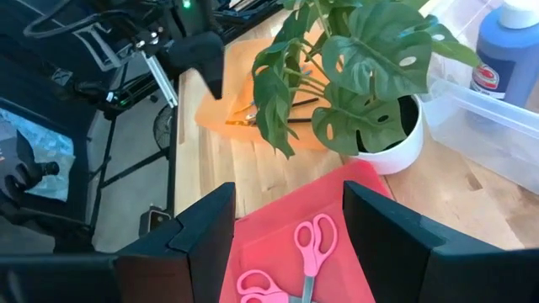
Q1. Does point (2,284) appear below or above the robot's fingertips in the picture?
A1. In the picture, point (2,284) is below the robot's fingertips.

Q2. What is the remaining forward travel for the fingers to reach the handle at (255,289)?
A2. Looks like 18 centimetres.

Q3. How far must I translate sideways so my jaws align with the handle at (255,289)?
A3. My estimate is 3 centimetres to the left.

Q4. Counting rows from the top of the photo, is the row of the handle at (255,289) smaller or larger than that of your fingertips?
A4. The row number is larger for the handle at (255,289).

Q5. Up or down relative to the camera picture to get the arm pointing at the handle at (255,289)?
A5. Go down.

